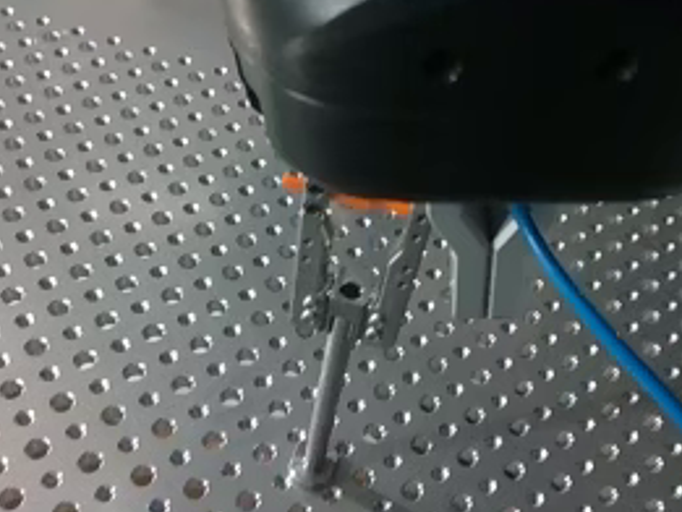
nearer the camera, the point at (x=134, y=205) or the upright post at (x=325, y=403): the upright post at (x=325, y=403)
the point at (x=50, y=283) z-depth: 0.358 meters
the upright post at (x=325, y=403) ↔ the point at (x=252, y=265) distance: 0.119 meters
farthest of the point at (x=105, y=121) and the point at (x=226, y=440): the point at (x=105, y=121)
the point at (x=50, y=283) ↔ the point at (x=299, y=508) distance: 0.147 meters
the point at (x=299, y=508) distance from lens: 0.306 meters
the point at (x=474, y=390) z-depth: 0.344 meters
